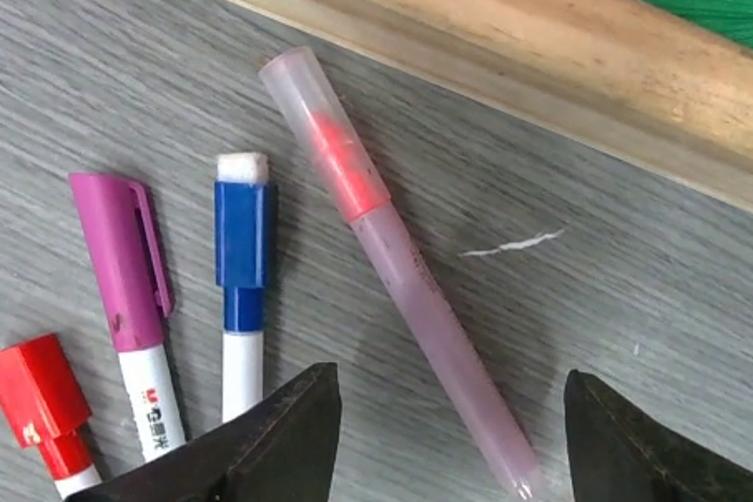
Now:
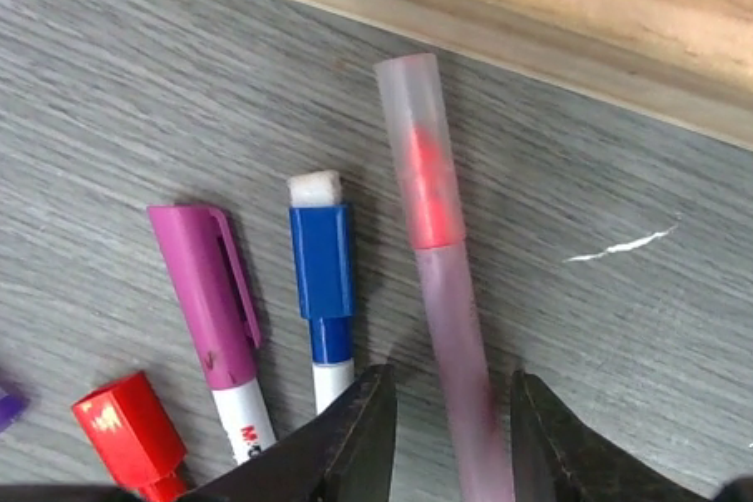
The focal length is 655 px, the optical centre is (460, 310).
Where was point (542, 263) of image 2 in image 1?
[440, 255]
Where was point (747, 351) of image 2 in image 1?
[628, 351]
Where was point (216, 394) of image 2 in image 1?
[122, 357]
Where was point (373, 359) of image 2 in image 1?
[276, 336]
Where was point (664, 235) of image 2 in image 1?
[553, 237]
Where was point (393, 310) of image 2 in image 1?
[300, 291]
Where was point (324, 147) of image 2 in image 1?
[242, 133]
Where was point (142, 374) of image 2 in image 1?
[54, 337]
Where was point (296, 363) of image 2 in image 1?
[205, 335]
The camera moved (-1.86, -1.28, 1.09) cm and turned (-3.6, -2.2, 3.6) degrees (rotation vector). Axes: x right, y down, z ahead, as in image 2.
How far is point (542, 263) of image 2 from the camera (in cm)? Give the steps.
In image 1: (440, 255)
Lens distortion: small
With the camera's turn undone = (440, 255) rotated by (3.6, 2.2, -3.6) degrees = (460, 214)
Disparity in x = 460 - 542 = -82 px
Pixels from centre = 460 - 460 = 0 px
Depth = (focal length * move right - pixels from centre * move ahead) / disparity = (655 * (-1.86) - 0 * 1.09) / (-82) = (-1218.3 - 0) / (-82) = -1218.3 / (-82) = 14.9 cm
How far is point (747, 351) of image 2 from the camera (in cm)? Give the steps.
In image 1: (628, 351)
Lens distortion: small
With the camera's turn undone = (628, 351) rotated by (3.6, 2.2, -3.6) degrees = (656, 299)
Disparity in x = 656 - 747 = -91 px
Pixels from centre = 656 - 460 = 196 px
Depth = (focal length * move right - pixels from centre * move ahead) / disparity = (655 * (-1.86) - 196 * 1.09) / (-91) = (-1218.3 - 213.64) / (-91) = -1431.94 / (-91) = 15.7 cm
